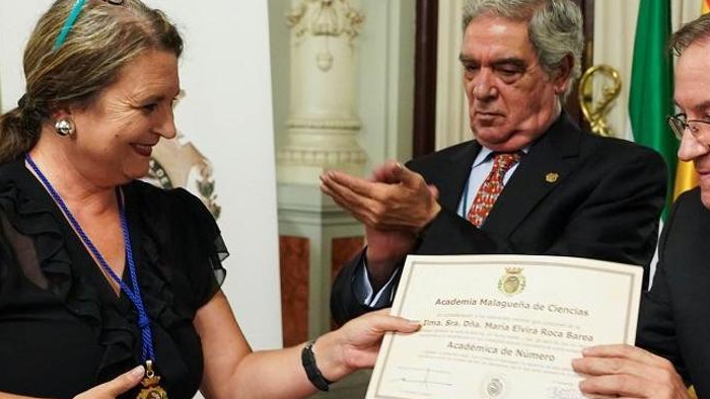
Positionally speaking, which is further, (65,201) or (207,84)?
(207,84)

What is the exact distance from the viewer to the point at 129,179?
2303 millimetres

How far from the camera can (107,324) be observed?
2175 mm

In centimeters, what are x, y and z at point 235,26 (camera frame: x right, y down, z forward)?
(-38, -55, 359)

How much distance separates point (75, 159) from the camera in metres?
2.27

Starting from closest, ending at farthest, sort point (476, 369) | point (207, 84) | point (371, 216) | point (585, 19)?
point (476, 369) < point (371, 216) < point (207, 84) < point (585, 19)

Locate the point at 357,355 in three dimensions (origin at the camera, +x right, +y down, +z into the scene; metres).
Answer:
(0.01, 0.33, 2.38)

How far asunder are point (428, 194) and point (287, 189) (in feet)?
11.6

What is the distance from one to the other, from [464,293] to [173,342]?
61cm

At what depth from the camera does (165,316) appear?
7.48 feet

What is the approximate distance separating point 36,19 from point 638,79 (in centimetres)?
229

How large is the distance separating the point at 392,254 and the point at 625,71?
2.59 meters

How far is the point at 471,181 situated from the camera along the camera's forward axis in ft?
9.29

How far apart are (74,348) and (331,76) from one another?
160 inches

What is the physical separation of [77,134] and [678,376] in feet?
4.01

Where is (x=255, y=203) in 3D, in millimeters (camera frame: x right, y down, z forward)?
(-321, 11, 3631)

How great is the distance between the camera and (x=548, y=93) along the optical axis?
2.81 m

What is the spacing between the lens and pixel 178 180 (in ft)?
12.0

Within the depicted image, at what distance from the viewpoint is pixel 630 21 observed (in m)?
4.86

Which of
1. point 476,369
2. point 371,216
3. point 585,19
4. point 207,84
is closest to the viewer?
point 476,369

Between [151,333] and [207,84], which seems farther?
[207,84]

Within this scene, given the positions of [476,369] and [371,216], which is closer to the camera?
[476,369]

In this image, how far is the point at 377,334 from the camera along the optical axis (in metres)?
2.33
